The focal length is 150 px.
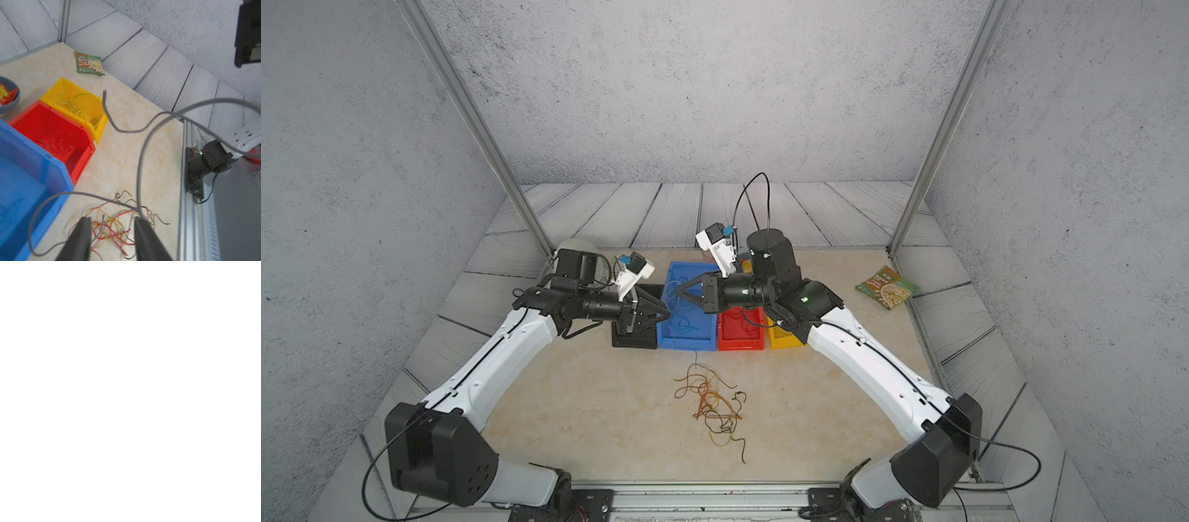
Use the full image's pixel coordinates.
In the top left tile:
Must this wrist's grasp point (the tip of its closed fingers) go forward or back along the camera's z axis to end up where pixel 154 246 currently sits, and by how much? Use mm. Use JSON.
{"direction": "back", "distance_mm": 26}

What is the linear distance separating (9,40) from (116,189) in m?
0.564

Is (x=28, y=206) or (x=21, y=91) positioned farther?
(x=21, y=91)

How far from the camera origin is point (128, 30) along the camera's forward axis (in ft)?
2.155

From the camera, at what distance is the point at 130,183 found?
0.416 meters

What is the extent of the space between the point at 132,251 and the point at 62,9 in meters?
0.839

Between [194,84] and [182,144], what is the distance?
0.269 metres

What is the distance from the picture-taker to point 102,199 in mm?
347

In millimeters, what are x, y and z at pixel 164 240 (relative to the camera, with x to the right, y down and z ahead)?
(84, 261, 373)

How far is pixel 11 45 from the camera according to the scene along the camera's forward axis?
45.8 centimetres

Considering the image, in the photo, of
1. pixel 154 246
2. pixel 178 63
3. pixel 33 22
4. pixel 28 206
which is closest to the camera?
pixel 154 246

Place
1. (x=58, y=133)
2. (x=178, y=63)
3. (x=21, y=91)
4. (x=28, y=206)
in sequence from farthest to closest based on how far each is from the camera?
1. (x=178, y=63)
2. (x=21, y=91)
3. (x=58, y=133)
4. (x=28, y=206)

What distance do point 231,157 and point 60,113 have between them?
491 millimetres

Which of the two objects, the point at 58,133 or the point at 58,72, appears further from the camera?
the point at 58,72

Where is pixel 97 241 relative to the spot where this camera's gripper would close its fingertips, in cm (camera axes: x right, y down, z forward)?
(-5.7, 16.5, 19.8)

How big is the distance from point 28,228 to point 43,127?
0.731 ft

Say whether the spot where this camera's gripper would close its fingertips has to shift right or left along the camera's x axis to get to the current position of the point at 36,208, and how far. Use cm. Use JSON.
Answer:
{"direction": "left", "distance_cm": 17.5}

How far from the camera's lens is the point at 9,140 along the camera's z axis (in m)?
0.233

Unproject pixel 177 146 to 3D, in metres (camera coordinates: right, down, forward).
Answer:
(0.189, 0.064, 0.638)

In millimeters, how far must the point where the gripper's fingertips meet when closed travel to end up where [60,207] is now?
207

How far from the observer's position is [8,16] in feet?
1.360

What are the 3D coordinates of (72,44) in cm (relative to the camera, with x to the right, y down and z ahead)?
(-28.5, -39.6, 70.5)

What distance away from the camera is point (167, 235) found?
0.385 m

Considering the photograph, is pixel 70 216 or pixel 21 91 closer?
pixel 70 216

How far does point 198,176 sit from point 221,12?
54.5 centimetres

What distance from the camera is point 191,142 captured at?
2.284ft

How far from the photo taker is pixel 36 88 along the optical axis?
44.1 centimetres
